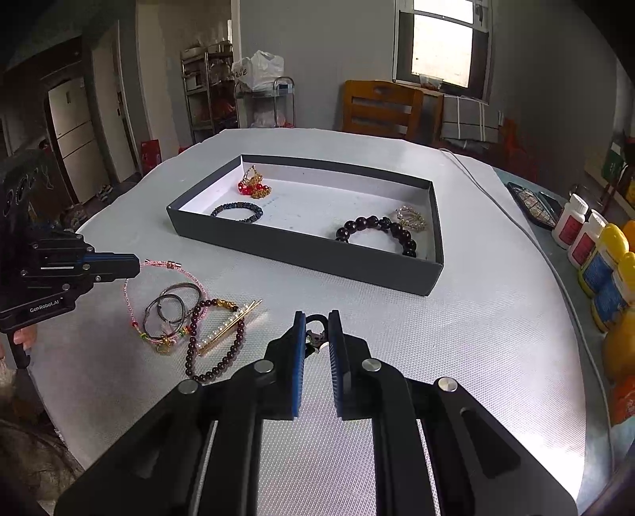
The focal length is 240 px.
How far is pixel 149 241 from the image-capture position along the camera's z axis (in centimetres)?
26.5

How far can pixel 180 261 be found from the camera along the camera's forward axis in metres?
0.238

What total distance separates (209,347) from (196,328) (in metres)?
0.023

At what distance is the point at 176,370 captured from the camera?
15.0 centimetres

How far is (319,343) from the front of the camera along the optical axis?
118mm

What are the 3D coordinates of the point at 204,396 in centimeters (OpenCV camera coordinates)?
(-3.6, 4.4, 6.5)

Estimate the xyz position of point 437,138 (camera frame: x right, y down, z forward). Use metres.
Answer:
(0.579, -0.578, 0.946)

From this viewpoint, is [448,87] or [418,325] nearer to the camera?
[418,325]

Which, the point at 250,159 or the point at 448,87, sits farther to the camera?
the point at 448,87

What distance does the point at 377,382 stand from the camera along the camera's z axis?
0.070 meters

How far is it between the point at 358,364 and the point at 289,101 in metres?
1.395

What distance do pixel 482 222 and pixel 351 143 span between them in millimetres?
348

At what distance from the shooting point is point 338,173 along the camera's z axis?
12.81 inches

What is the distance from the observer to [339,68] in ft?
3.249

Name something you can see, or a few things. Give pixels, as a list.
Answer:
- pink bracelet [159, 274]

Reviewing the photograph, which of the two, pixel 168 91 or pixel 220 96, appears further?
pixel 220 96

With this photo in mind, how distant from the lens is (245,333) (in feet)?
0.587

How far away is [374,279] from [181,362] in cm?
17.5
